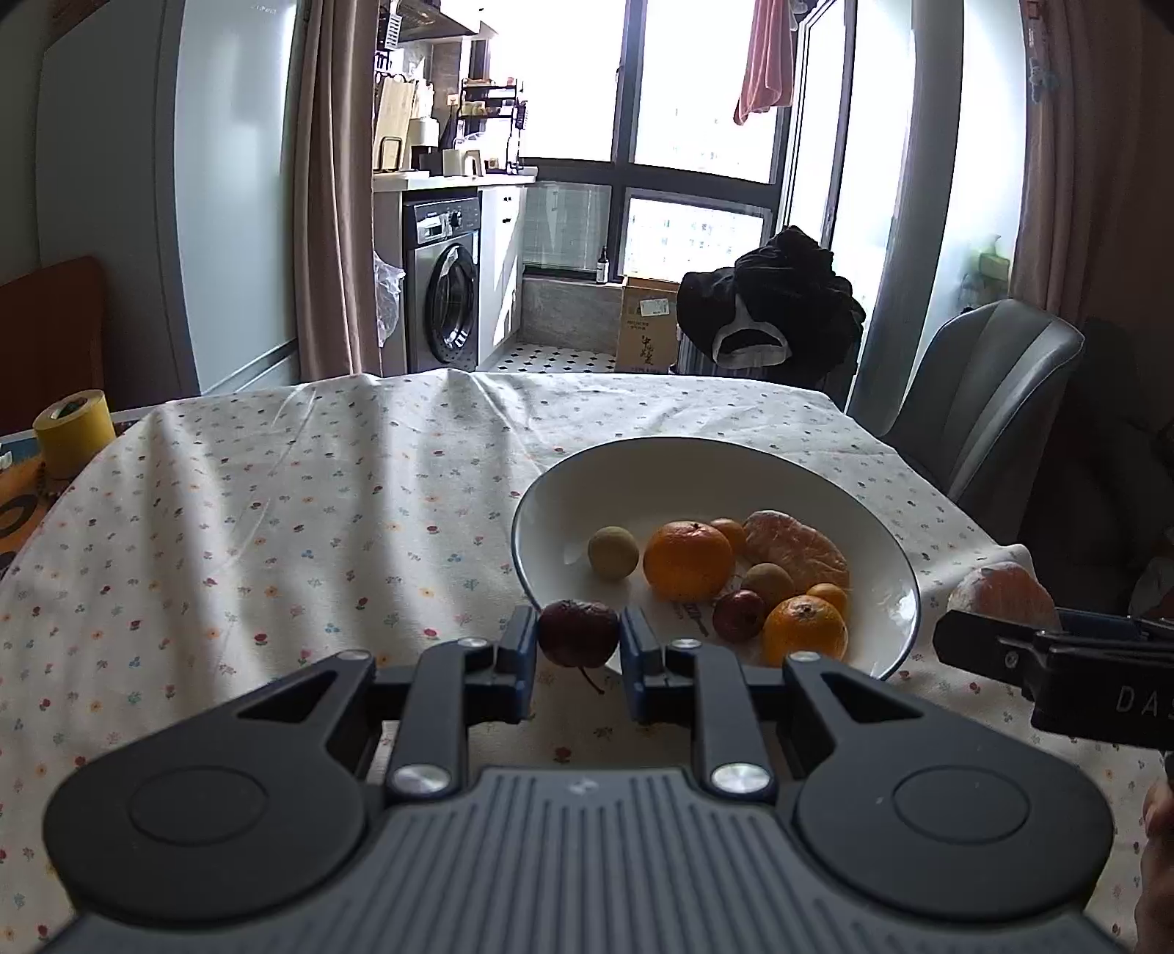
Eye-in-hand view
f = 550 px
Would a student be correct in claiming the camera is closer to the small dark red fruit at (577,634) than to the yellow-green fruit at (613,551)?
yes

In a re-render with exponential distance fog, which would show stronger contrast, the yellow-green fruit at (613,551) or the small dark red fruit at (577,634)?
the small dark red fruit

